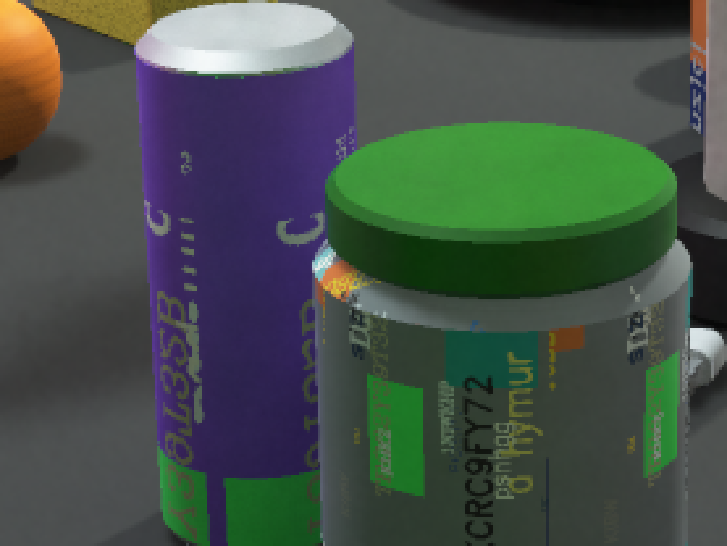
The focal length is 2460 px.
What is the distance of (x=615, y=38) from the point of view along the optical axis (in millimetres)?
1062

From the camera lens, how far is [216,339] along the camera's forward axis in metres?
0.60

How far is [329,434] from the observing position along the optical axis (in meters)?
0.54

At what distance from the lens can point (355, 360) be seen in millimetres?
517

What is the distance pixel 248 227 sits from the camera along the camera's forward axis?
585 mm

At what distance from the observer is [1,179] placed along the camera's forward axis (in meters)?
0.91

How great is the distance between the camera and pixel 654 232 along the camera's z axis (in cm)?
51.2

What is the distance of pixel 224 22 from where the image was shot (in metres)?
0.60

